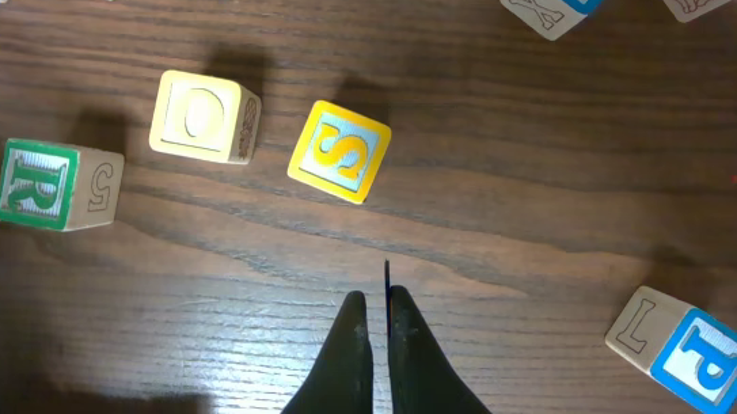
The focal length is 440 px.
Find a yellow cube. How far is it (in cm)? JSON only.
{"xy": [209, 109], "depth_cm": 15.7}
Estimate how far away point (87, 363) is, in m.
0.19
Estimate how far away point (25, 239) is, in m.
0.19
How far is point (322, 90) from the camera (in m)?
0.19
